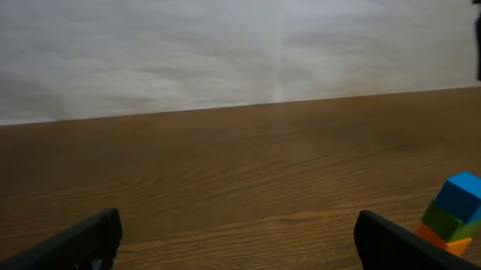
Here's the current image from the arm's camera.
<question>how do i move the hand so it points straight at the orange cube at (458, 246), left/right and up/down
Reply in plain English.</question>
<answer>Lining the jaws up with the orange cube at (458, 246) requires a translation of 0.198 meters to the right and 0.115 meters down.</answer>
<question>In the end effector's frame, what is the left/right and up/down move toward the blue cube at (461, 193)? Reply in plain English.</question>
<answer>To line the gripper up with the blue cube at (461, 193) in its own frame, it should move 0.186 meters to the right and 0.062 meters down.</answer>
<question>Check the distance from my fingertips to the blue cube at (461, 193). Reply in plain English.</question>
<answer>Measured from the fingertips, the blue cube at (461, 193) is 0.222 meters away.</answer>
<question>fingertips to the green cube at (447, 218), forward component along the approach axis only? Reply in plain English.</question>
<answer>Moving straight along its axis, the tool tip reaches the level of the green cube at (447, 218) after 0.103 meters.</answer>
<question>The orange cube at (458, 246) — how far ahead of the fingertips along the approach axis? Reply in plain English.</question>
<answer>The forward offset of the orange cube at (458, 246) from the gripper's fingertips along the gripper's axis is 0.095 meters.</answer>
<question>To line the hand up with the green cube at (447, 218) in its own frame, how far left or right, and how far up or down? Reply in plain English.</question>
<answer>The alignment correction needed for the green cube at (447, 218) in the gripper's own frame is 0.185 meters to the right and 0.090 meters down.</answer>
